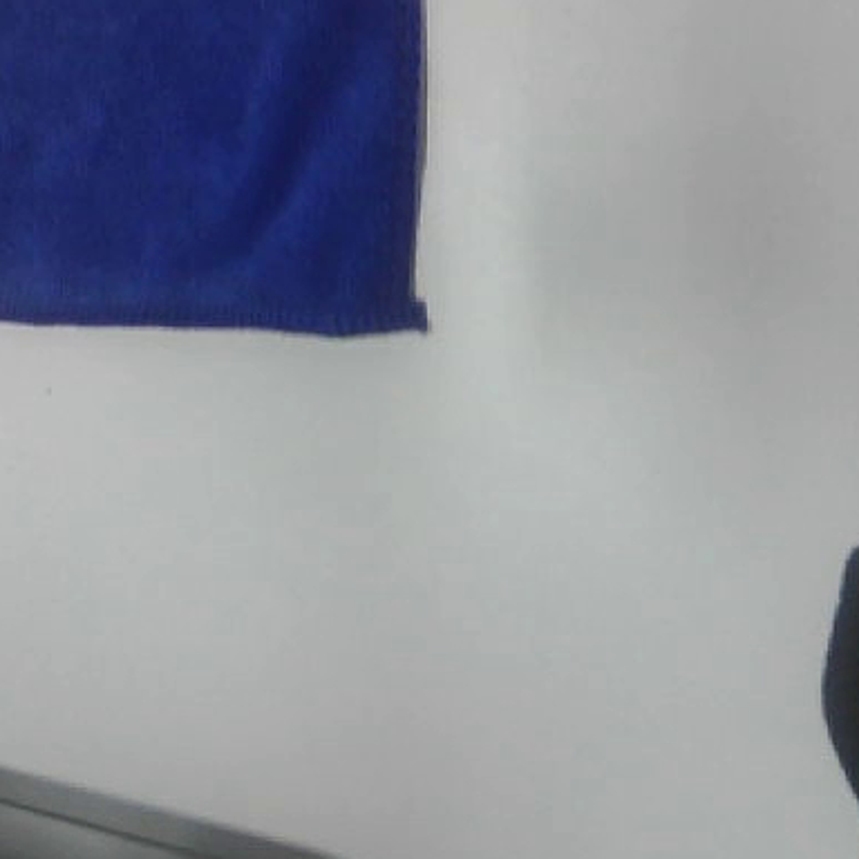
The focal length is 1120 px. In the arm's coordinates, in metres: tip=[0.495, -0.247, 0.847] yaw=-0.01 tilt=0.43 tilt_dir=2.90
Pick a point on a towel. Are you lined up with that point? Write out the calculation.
Towel: at (36, 72)
Where the gripper would land: (592, 390)
Gap right in the image ~ -0.115 m
Gap up in the image ~ 0.055 m
Image right, in the arm's axes = (cos(yaw), sin(yaw)) = (cos(-0.01), sin(-0.01)) = (1.000, -0.010)
Image up, in the arm's axes = (-sin(yaw), cos(yaw)) = (0.010, 1.000)
Move = gap right * image right + gap up * image up = -0.115 * (1.000, -0.010) + 0.055 * (0.010, 1.000) = (-0.114, 0.056) m
New position = tip + move = (0.495, -0.247) + (-0.114, 0.056) = (0.381, -0.191) m
Distance to move = sqrt((-0.114)**2 + 0.056**2) = 0.127 m
Lined up (within 0.02 m)? 0.127 >= 0.02, so no
